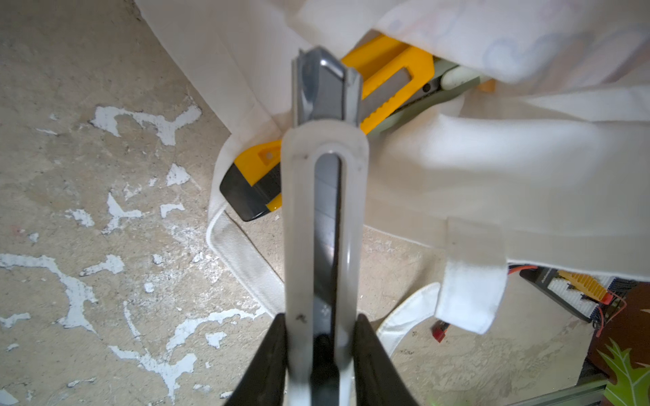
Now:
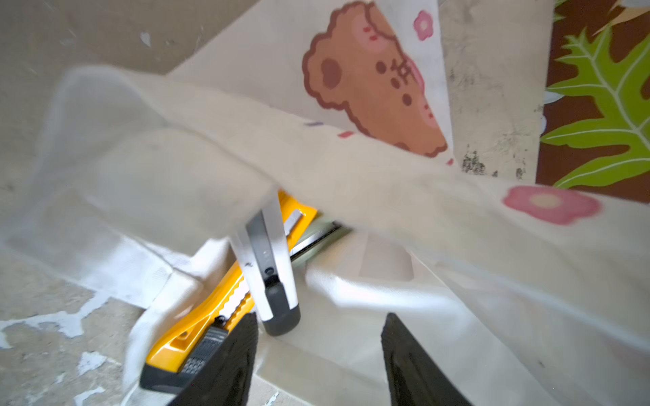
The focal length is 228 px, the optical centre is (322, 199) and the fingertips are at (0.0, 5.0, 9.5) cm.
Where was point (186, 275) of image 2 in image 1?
[265, 110]
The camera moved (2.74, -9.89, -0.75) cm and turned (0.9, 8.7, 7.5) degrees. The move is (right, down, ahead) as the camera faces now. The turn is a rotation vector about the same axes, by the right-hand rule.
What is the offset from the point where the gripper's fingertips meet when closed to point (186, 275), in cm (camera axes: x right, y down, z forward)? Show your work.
In image 1: (265, 110)
Lens distortion: small
With the camera's turn undone = (265, 110) rotated by (-0.9, -8.7, -7.5) degrees = (215, 120)
Disparity in y = 120 − 275 = -155 px
Pixels from centre = 120 − 199 = -79 px
Depth = (focal length × move down − pixels from centre × move ahead) / disparity = (228 × (-9.89) − (-79) × (-0.75)) / (-155) = (-2254.92 − 59.25) / (-155) = -2314.17 / (-155) = 14.9 cm
Right of the camera ≈ -8.9 cm
Down from the camera ≈ 4.7 cm
Offset = (right, down, depth) − fingertips = (-8.9, 4.7, 14.9) − (0.0, 5.0, 9.5) = (-8.9, -0.3, 5.4) cm
Would the fingertips close on that exact spot? no
